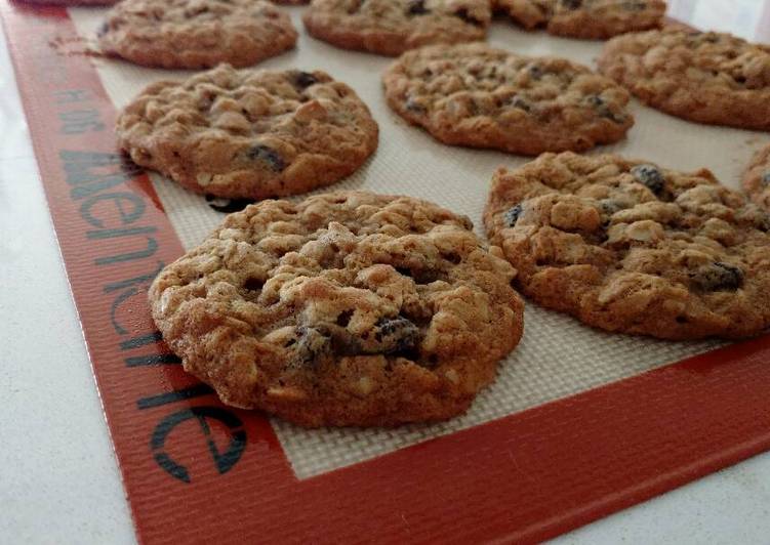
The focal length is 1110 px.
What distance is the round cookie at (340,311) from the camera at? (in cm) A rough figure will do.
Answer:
25 centimeters.
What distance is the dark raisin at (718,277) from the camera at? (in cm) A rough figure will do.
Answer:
28 centimeters.
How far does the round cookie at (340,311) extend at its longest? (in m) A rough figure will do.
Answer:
0.08 meters.
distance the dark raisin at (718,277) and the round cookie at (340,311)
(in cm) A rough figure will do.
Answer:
10 centimeters.
